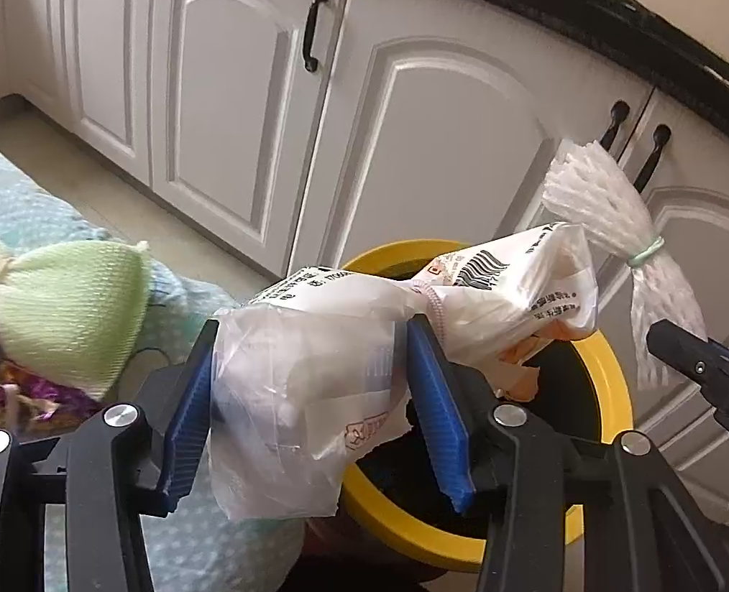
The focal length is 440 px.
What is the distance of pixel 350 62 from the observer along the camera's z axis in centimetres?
52.5

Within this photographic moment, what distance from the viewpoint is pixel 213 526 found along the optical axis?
0.155 m

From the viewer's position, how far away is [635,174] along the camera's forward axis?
438 mm

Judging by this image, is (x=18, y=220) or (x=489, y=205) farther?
(x=489, y=205)

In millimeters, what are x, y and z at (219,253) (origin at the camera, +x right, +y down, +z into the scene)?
(-329, -94, 969)

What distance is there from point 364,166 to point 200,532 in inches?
21.63

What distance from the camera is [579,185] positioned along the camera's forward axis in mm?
206

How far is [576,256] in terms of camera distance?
0.149 meters

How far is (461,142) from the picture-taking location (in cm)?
52.7

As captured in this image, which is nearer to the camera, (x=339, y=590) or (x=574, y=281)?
(x=574, y=281)

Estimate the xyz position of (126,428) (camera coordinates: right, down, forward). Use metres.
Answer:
(-0.042, 0.026, 0.070)

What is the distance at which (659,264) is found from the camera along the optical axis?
0.634 feet

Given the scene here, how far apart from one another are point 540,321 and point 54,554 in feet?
0.658

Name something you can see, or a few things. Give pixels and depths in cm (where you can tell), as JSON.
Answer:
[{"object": "green foam net", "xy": [38, 307]}, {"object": "yellow-rimmed trash bin", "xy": [610, 366], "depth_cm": 33.7}, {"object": "crumpled white plastic wrapper", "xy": [311, 373], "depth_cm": 9.9}]

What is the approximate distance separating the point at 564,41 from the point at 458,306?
0.419m

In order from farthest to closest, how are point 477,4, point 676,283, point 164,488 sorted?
1. point 477,4
2. point 676,283
3. point 164,488

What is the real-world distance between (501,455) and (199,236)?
1.005m

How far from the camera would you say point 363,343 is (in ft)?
0.356
